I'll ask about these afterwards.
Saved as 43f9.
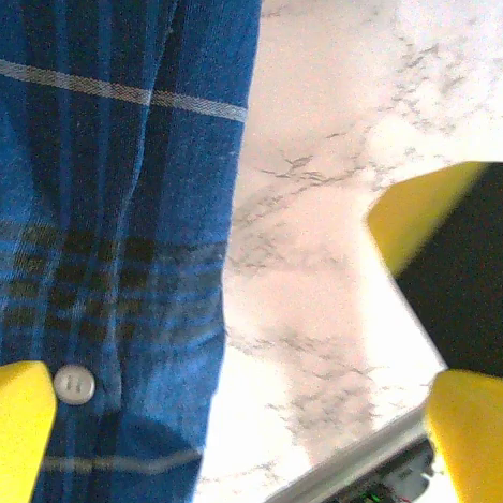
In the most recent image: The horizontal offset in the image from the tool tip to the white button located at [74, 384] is 2 in left.
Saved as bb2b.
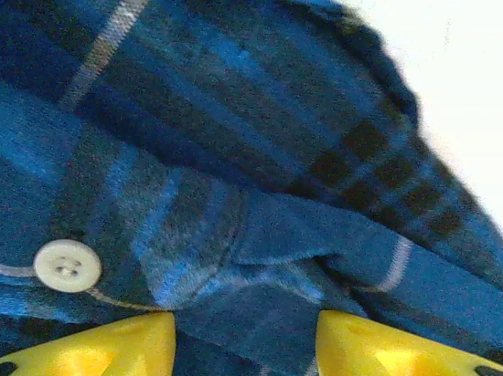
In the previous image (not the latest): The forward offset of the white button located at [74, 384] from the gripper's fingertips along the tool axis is 1 in.
